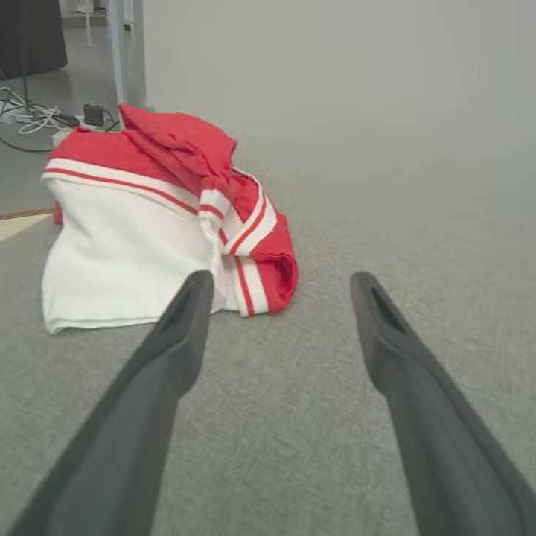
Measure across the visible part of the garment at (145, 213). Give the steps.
Real size ≈ 14.3 cm
Edges: (63, 221), (272, 203)
Size in pixels = √((272 − 63)² + (221 − 203)²) = 210 px
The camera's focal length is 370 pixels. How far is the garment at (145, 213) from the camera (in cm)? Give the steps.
Distance from the camera = focal length × real size ÷ size in pixels = 370 × 14.3 ÷ 210 = 25.2 cm
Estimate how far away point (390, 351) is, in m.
0.075
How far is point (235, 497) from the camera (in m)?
0.148
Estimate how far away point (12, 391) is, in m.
0.171
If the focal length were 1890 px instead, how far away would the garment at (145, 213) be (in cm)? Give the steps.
Distance from the camera = focal length × real size ÷ size in pixels = 1890 × 14.3 ÷ 210 = 128.7 cm
